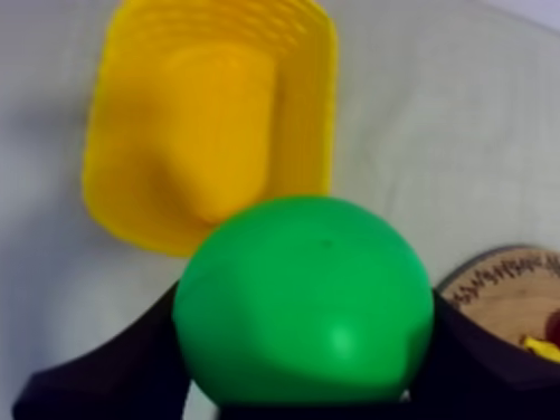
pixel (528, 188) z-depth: 45.4 cm.
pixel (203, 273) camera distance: 10.2 cm.
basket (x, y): (208, 122)
